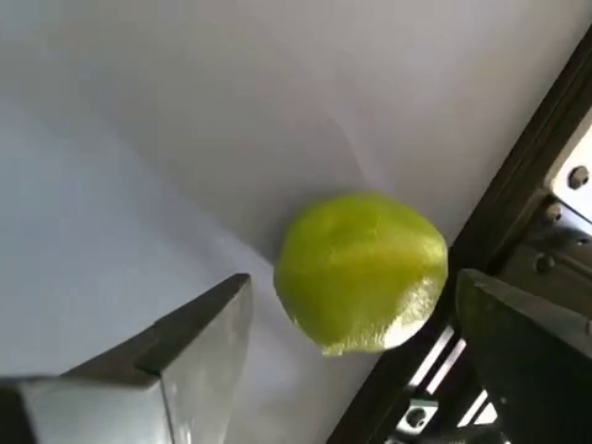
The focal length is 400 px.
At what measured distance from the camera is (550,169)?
0.458ft

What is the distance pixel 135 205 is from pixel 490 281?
0.354ft

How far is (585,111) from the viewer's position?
137 mm

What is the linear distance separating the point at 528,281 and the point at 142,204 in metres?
0.134

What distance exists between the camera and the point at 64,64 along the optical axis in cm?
11.2

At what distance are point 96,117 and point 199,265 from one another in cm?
5.7

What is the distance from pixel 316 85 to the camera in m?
0.130

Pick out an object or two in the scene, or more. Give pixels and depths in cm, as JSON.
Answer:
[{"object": "green fruit", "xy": [360, 268], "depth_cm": 11.0}]

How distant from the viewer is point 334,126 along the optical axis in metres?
0.137

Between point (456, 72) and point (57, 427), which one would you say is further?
point (456, 72)

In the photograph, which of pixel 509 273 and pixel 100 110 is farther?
pixel 509 273

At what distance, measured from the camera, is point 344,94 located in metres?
0.134

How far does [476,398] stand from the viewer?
0.187 metres

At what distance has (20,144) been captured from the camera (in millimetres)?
117

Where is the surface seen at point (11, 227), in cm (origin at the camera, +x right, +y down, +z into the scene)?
(-8.6, 0.2, 12.5)

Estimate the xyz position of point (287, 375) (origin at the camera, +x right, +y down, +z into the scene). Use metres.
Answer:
(-0.003, 0.067, 0.174)

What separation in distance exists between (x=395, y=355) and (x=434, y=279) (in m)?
0.071

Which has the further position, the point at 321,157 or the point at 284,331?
the point at 284,331
